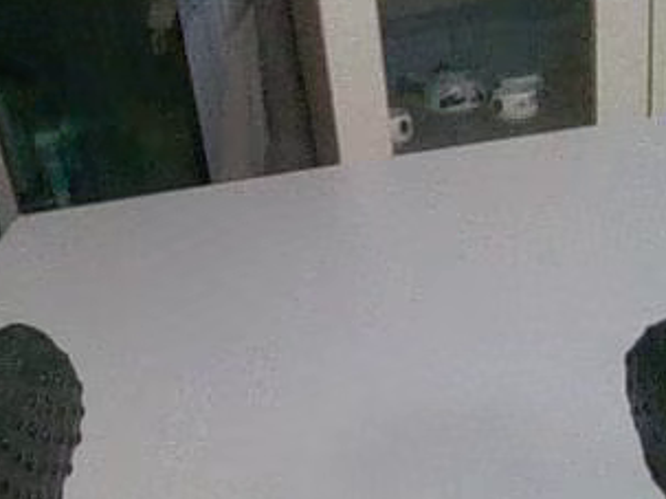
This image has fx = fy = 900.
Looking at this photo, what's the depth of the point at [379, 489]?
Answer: Around 29.1 cm.
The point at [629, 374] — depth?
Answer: Around 10.6 cm.
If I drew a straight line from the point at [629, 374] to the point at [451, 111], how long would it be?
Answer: Around 92.5 cm.
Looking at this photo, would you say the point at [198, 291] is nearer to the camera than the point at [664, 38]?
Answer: Yes.
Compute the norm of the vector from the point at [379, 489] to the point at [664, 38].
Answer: Around 83.2 cm.
